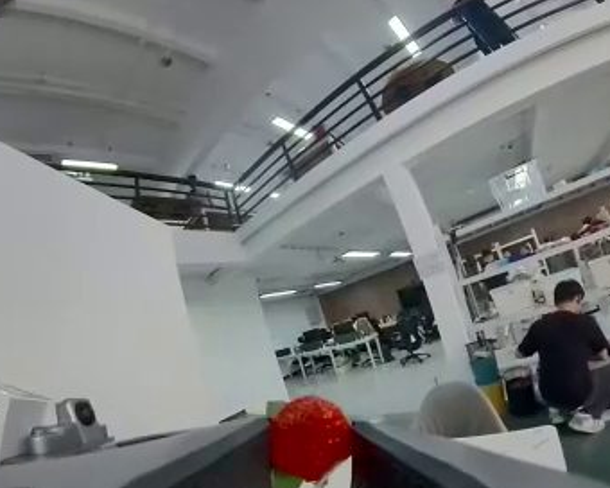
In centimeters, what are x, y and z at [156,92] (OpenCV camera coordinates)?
(-274.0, -292.0, 458.3)

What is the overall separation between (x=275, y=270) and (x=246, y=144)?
2.88 metres

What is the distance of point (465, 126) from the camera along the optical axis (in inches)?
82.67

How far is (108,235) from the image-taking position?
51.12 inches

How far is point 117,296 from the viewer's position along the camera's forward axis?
1186 millimetres

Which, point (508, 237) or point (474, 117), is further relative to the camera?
point (508, 237)

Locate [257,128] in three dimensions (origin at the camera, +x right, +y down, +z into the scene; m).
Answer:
(-1.075, -2.648, 6.078)

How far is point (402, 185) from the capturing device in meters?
2.49

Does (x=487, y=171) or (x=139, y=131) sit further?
(x=139, y=131)

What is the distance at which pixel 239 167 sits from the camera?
647.8 cm

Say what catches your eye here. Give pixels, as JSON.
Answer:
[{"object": "strawberry", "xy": [309, 435]}]

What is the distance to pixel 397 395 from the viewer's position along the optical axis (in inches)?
135.76

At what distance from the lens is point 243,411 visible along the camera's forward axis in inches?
163.23

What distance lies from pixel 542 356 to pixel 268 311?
5.28m

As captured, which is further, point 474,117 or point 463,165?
point 463,165

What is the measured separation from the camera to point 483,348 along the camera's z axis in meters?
1.83

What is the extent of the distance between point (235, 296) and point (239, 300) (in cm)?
10.2

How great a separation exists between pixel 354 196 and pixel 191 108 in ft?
13.54
